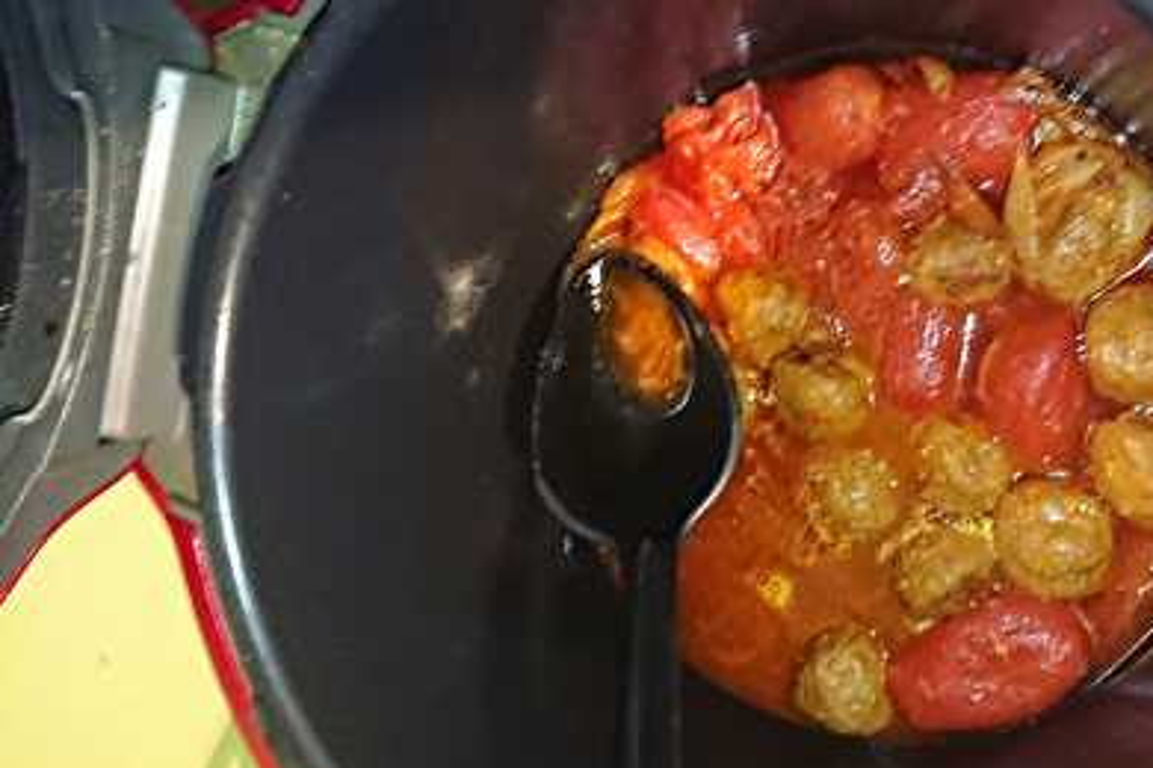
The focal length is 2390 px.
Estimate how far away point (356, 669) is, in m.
0.61
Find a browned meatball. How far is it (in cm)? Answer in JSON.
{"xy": [1077, 217], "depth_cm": 67.2}
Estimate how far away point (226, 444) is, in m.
0.58
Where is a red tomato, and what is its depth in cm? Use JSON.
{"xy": [988, 666], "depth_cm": 68.1}
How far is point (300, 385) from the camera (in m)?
0.60
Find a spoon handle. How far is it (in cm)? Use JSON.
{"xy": [651, 698], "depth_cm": 62.0}
